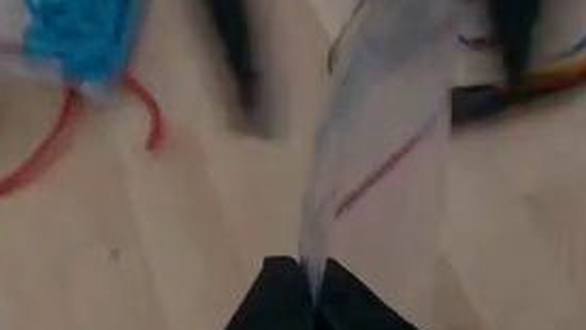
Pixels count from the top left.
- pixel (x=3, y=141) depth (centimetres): 38
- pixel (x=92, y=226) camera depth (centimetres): 34
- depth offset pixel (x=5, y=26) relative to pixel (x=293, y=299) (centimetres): 28
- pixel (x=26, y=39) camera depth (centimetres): 37
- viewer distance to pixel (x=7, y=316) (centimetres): 33
